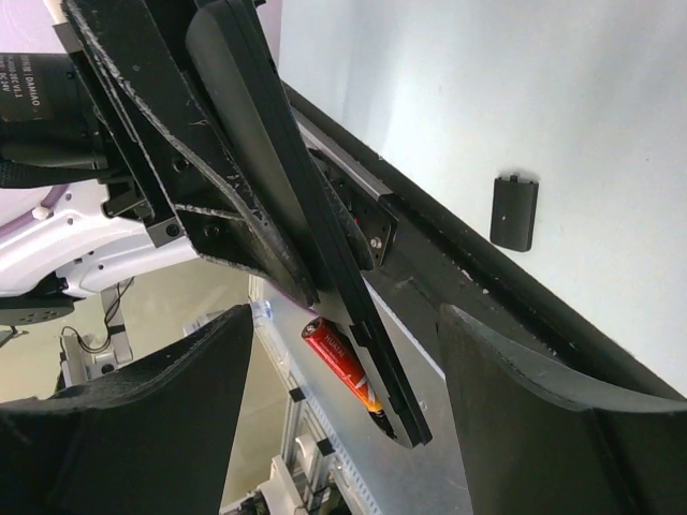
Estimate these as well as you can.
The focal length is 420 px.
Q: How much farther away does the red-orange battery at pixel (341, 359) sit than the remote control at pixel (252, 119)?
A: 1.5 in
Q: What's the distance to the point at (98, 368) from the camera position?
A: 32.8 in
Q: Check whether the distance from the camera to the point at (310, 438) is below 74 in. Answer yes or no.
A: yes
Q: ok so the point at (18, 290) and the point at (61, 191), which one is further away from the camera in this shot
A: the point at (18, 290)
Q: Work out how far the point at (610, 490) is from the camera's viewpoint.
A: 2.2 in
Q: Could you work out the distance between the point at (242, 250) and the remote control at pixel (252, 119)?
A: 2.5 in
Q: between the point at (48, 48) and the point at (242, 250) which is further from camera
A: the point at (48, 48)
Q: Measure how far the red-orange battery at pixel (341, 359) and the point at (61, 191) are from each other.
A: 10.9 in
